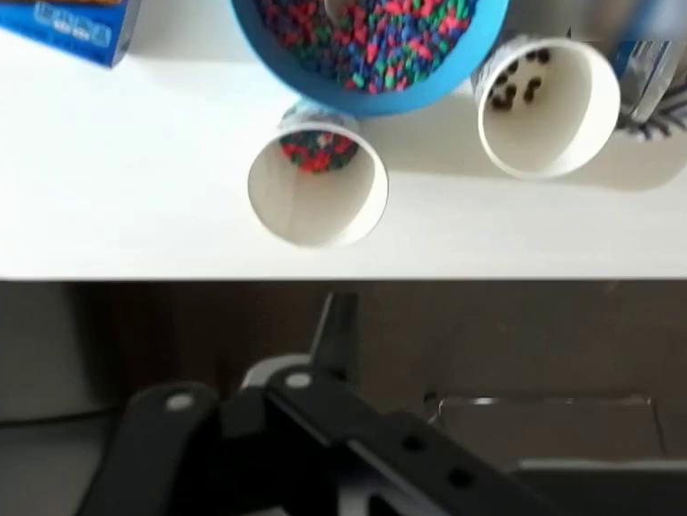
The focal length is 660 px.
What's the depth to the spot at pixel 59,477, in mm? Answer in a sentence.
From where the picture was taken, the spot at pixel 59,477 is about 1062 mm away.
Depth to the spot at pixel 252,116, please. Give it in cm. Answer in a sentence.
The spot at pixel 252,116 appears at a camera distance of 50.8 cm.
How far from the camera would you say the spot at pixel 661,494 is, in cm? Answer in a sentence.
The distance between the lens and the spot at pixel 661,494 is 8.8 cm.
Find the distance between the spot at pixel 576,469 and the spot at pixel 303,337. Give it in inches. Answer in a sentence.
Measured in 3D, the distance from the spot at pixel 576,469 to the spot at pixel 303,337 is 59.1 in.
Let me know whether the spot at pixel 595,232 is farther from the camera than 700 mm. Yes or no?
No
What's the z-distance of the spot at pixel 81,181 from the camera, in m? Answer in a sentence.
Along the camera's viewing axis, the spot at pixel 81,181 is 0.533 m out.
